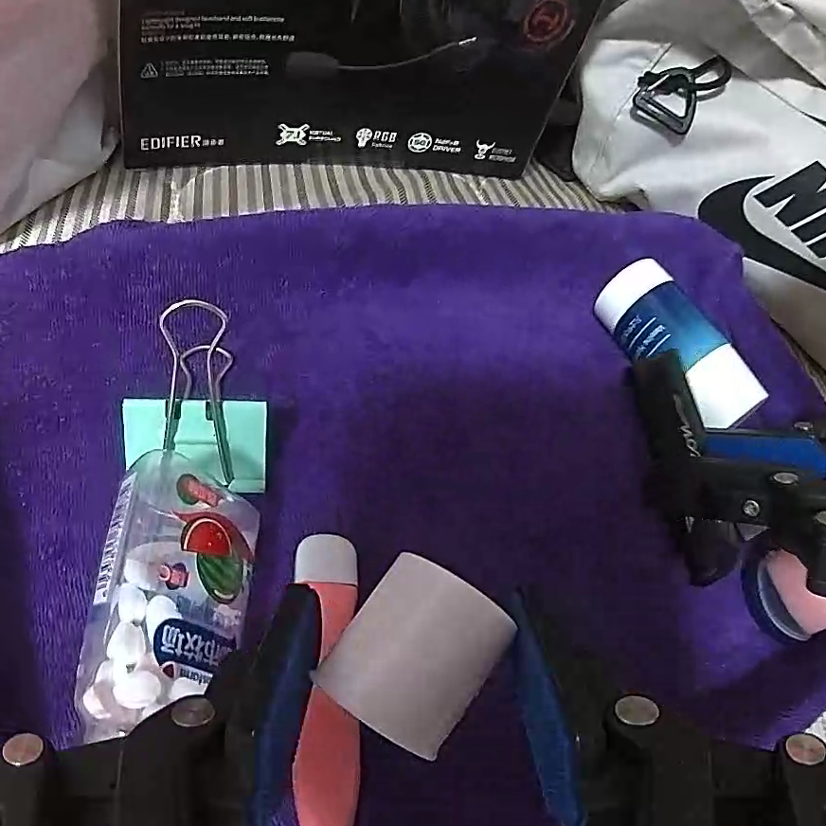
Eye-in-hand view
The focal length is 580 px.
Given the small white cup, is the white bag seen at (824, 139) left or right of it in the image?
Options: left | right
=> right
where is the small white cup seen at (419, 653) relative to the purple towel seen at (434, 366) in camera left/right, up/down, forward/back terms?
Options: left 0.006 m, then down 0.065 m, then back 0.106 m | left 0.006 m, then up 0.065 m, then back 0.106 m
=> left 0.006 m, then down 0.065 m, then back 0.106 m
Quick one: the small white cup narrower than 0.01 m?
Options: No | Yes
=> No
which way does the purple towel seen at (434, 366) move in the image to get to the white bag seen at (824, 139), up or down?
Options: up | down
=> up
